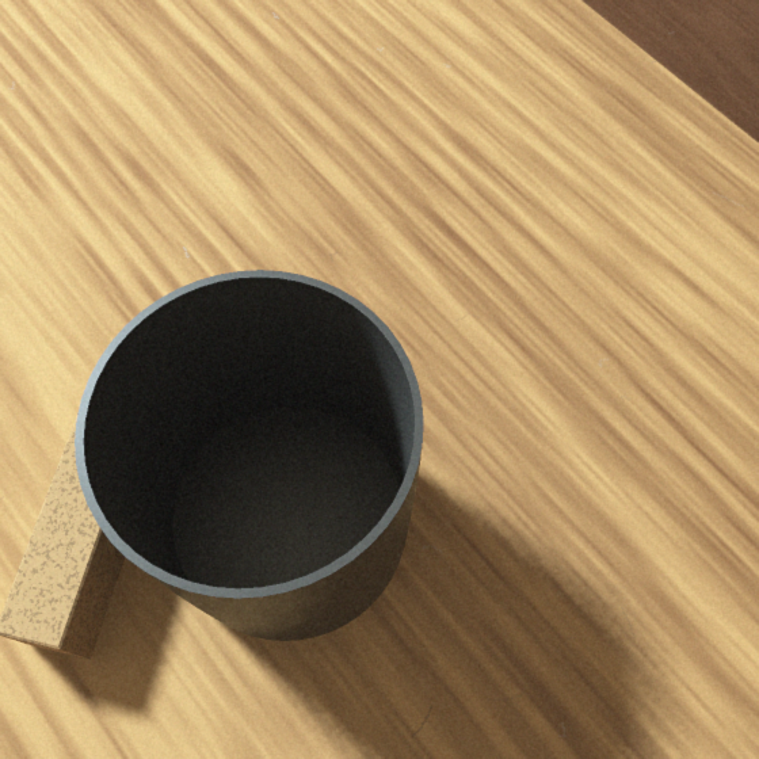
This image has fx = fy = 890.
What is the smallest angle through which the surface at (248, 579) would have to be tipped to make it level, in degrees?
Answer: 0°
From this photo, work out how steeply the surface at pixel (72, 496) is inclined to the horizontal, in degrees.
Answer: 0°
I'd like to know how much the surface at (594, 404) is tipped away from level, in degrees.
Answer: 0°
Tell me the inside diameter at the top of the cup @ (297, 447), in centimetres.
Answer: 8.9 cm
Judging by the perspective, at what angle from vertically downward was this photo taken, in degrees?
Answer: 23°
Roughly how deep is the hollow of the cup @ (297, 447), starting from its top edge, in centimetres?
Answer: 9.8 cm
